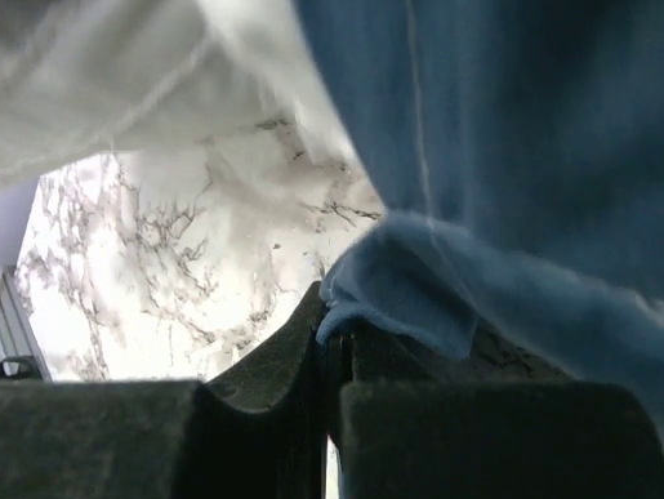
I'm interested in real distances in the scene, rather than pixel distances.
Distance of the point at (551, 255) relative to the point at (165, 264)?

Roughly 0.28 m.

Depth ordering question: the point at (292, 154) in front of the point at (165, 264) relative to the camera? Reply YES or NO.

YES.

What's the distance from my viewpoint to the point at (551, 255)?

Roughly 0.12 m.

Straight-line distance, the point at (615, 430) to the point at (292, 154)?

Roughly 0.24 m.

